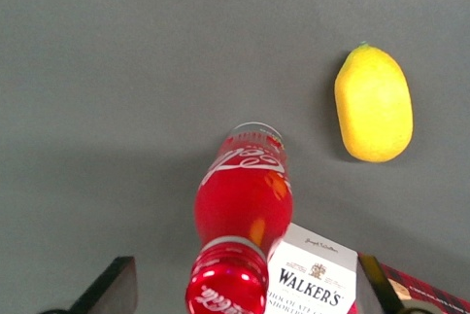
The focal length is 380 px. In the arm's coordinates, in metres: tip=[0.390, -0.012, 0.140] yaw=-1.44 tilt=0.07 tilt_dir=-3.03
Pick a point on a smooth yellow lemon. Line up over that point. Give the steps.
Smooth yellow lemon: at (374, 104)
Where the gripper would land: (242, 263)
Error right in the image ≈ 0.081 m
Error up in the image ≈ 0.052 m
Image right, in the arm's axes = (cos(yaw), sin(yaw)) = (cos(-1.44), sin(-1.44)) = (0.130, -0.991)
Image up, in the arm's axes = (-sin(yaw), cos(yaw)) = (0.991, 0.130)
Move = error right * image right + error up * image up = 0.081 * (0.130, -0.991) + 0.052 * (0.991, 0.130) = (0.062, -0.074) m
Target = tip + move = (0.390, -0.012) + (0.062, -0.074) = (0.452, -0.086) m
Length of the move = sqrt(0.062^2 + (-0.074)^2) = 0.097 m
Lined up already (within 0.02 m)? 0.097 >= 0.02, so no
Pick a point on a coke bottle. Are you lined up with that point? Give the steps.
Coke bottle: at (238, 226)
Where the gripper would land: (242, 263)
Error right in the image ≈ -0.001 m
Error up in the image ≈ 0.015 m
Image right, in the arm's axes = (cos(yaw), sin(yaw)) = (cos(-1.44), sin(-1.44)) = (0.130, -0.991)
Image up, in the arm's axes = (-sin(yaw), cos(yaw)) = (0.991, 0.130)
Move = error right * image right + error up * image up = -0.001 * (0.130, -0.991) + 0.015 * (0.991, 0.130) = (0.015, 0.003) m
Target = tip + move = (0.390, -0.012) + (0.015, 0.003) = (0.405, -0.009) m
Length of the move = sqrt(0.015^2 + 0.003^2) = 0.015 m
Lined up (within 0.02 m)? 0.015 < 0.02, so yes
